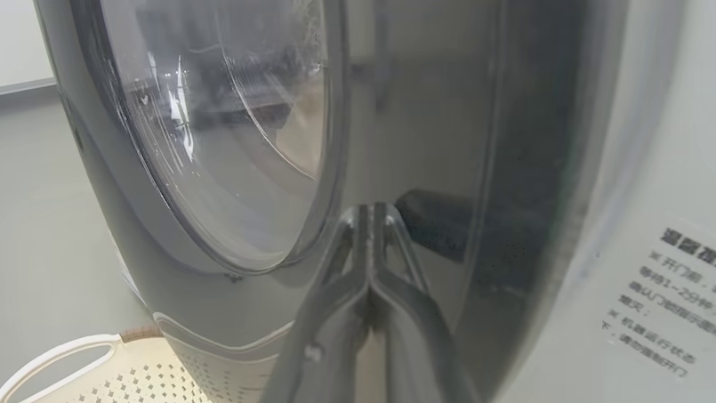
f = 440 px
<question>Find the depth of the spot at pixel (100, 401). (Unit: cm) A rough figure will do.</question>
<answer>Looks like 45 cm.</answer>
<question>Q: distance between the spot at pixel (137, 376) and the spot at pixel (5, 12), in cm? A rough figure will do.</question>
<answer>About 92 cm.</answer>
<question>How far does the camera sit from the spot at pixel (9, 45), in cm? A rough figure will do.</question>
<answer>Its depth is about 97 cm.</answer>
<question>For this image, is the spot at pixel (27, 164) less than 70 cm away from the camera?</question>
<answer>No.</answer>
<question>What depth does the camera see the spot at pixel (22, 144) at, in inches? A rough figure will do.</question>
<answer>Depth: 39 in.</answer>
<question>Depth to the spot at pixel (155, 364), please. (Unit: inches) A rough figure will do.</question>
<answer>18 in from the camera.</answer>
